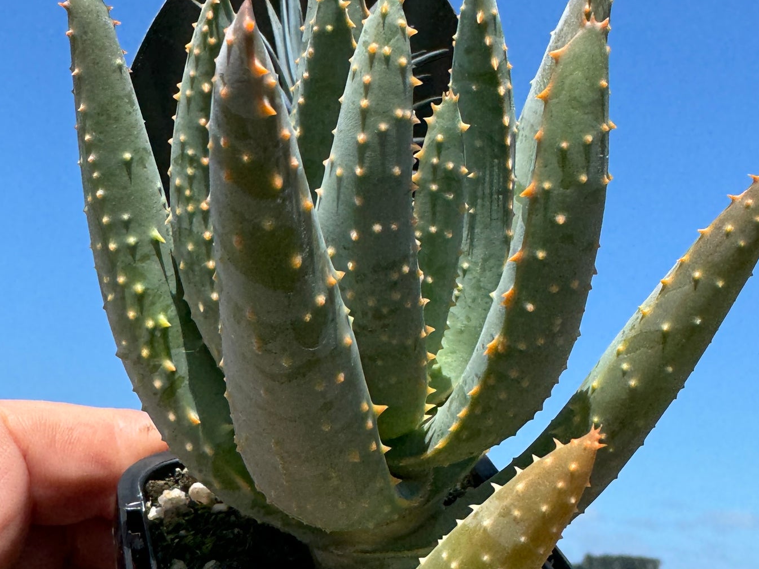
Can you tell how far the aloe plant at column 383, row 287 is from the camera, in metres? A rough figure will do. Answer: The camera is 0.20 m from the aloe plant at column 383, row 287.
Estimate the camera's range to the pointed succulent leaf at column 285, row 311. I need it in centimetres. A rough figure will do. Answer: 20 cm.
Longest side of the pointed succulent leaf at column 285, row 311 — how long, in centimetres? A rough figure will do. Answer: 8 cm or so.
